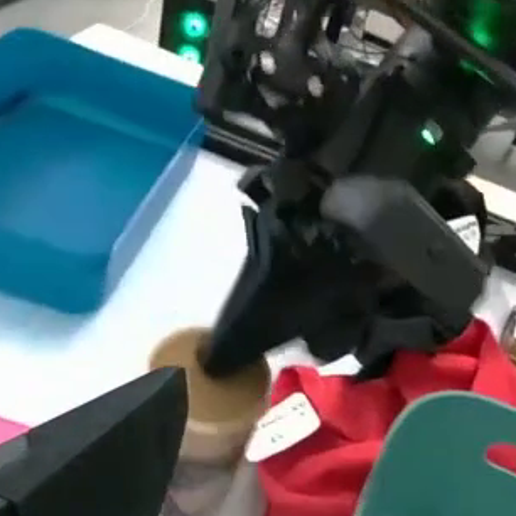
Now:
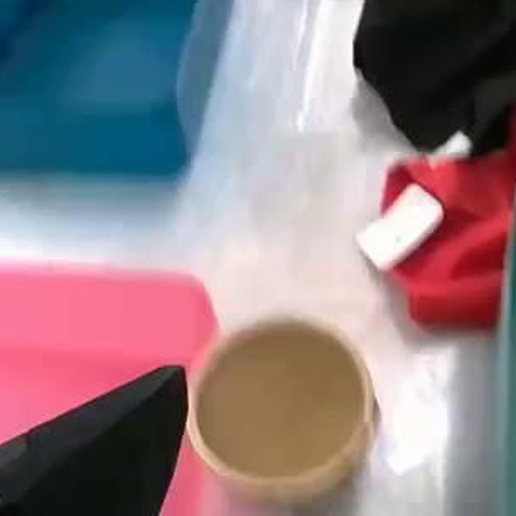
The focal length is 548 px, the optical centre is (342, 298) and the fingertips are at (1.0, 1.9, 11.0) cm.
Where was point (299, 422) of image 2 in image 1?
out of view
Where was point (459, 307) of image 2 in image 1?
out of view
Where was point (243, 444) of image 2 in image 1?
out of view
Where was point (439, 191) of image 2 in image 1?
[320, 405]
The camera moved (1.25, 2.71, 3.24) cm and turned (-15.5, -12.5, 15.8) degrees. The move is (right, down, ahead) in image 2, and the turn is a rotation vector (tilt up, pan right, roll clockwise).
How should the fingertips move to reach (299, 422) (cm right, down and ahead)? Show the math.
Same point in image 1: out of view, so can't triangulate
Depth by eye ≈ 18.1 cm
Right of the camera = (x - centre x) * depth / focal length = (299 - 342) * 18.1 / 548 = -1.4 cm
Down from the camera = (y - centre y) * depth / focal length = (422 - 298) * 18.1 / 548 = 4.1 cm
Offset = (right, down, depth) - fingertips = (-1.4, 4.1, 18.1) - (1.0, 1.9, 11.0) = (-2.4, 2.2, 7.1) cm
If I closed now, would that point be between the fingertips? no
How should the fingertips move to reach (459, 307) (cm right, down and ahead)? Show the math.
Same point in image 1: out of view, so can't triangulate
Depth by eye ≈ 29.3 cm
Right of the camera = (x - centre x) * depth / focal length = (459 - 342) * 29.3 / 548 = 6.3 cm
Down from the camera = (y - centre y) * depth / focal length = (307 - 298) * 29.3 / 548 = 0.5 cm
Offset = (right, down, depth) - fingertips = (6.3, 0.5, 29.3) - (1.0, 1.9, 11.0) = (5.3, -1.4, 18.3) cm
If I closed now, would that point be between the fingertips? no
